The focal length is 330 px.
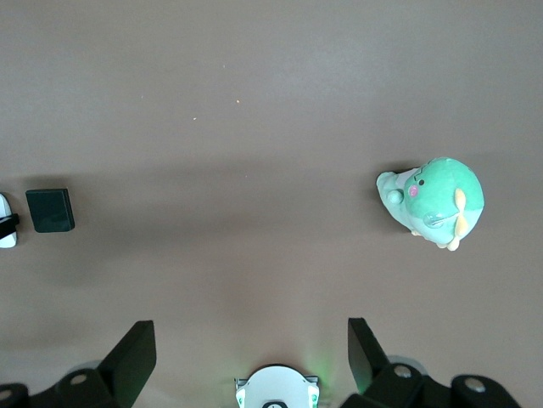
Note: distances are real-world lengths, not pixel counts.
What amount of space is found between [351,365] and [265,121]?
1.616ft

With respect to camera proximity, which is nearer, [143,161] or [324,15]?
[324,15]

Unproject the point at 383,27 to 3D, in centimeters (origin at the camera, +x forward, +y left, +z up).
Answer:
(53.7, -18.1, 29.3)

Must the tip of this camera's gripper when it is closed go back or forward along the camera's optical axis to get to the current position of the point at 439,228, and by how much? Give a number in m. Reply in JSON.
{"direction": "forward", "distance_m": 0.290}

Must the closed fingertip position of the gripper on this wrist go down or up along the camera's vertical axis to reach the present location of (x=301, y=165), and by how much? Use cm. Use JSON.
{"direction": "up", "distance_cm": 13.3}

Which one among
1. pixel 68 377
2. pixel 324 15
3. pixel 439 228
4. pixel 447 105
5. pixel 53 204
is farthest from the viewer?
pixel 53 204

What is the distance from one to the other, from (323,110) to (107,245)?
1.619 feet

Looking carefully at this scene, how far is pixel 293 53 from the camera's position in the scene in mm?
551

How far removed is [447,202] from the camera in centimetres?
43.7

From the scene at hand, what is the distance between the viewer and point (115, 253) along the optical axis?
2.163 feet

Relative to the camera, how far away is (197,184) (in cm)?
61.7

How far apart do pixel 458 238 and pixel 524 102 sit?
30.9 centimetres

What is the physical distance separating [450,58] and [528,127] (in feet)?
0.623

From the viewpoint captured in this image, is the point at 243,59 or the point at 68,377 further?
the point at 243,59

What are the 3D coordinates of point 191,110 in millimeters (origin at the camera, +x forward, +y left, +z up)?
(580, 145, 168)

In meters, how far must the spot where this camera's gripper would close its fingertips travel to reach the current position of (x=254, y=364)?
0.638

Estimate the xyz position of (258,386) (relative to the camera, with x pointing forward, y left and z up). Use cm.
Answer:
(70.2, 3.3, -38.9)

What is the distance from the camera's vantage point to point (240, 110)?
579 mm

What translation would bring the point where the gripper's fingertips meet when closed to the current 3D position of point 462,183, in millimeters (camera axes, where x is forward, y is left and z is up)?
(270, -262, 89)

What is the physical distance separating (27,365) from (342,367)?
71.4cm

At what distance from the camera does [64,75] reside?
566 mm

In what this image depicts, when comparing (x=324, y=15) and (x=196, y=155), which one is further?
(x=196, y=155)

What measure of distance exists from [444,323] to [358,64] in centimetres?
55.4

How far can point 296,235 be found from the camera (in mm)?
641

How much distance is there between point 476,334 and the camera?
0.699 m

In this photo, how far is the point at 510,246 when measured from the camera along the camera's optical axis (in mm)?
641

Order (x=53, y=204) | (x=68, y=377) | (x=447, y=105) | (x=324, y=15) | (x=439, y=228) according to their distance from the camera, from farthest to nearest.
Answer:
(x=53, y=204) > (x=447, y=105) > (x=324, y=15) > (x=439, y=228) > (x=68, y=377)
